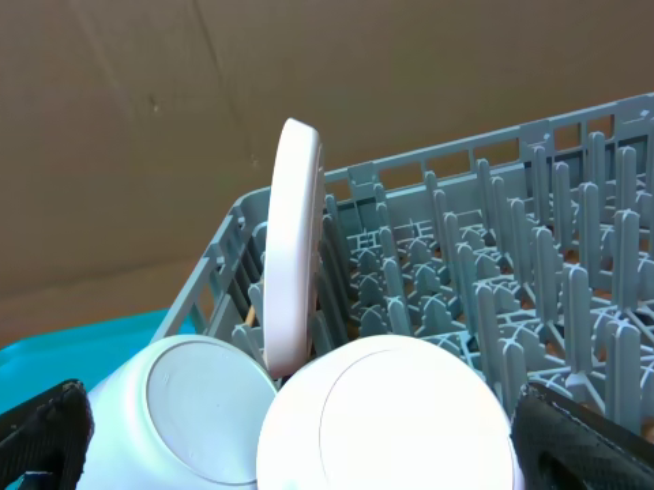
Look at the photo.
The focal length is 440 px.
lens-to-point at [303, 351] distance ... 25.7 centimetres
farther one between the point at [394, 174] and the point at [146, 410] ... the point at [394, 174]
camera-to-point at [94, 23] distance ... 51.4 centimetres
